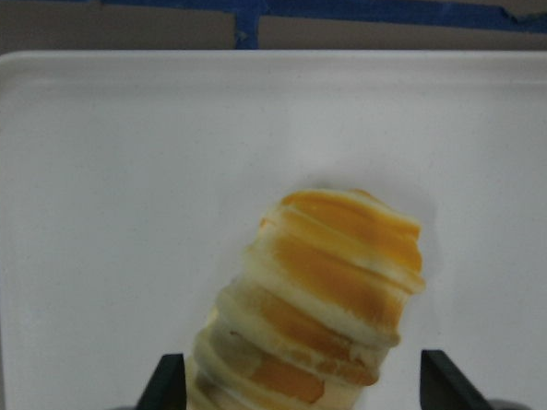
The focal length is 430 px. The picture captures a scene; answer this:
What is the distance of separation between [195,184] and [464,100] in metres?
0.116

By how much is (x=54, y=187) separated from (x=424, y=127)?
155mm

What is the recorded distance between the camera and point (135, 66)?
0.563 feet

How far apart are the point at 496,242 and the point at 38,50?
20.7 centimetres

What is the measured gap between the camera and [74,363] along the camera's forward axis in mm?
181

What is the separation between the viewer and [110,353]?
18.1 cm

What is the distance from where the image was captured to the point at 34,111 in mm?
173

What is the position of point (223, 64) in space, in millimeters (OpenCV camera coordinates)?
(-20, -57, 173)

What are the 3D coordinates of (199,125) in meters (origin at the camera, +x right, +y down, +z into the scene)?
(-0.030, -0.033, 0.176)

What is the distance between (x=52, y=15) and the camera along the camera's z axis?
17.2 cm

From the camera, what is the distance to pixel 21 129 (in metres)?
0.174

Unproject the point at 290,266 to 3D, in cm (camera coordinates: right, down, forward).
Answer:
(0.6, 2.1, 14.5)

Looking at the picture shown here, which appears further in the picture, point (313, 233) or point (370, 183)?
point (370, 183)

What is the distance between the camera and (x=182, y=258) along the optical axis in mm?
180

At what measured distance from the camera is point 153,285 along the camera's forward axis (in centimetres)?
18.0

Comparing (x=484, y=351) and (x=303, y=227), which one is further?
(x=484, y=351)

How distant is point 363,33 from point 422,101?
0.037 m

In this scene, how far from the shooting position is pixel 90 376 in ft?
0.596

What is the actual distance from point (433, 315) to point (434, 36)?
4.61 inches

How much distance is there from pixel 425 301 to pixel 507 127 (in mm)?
81
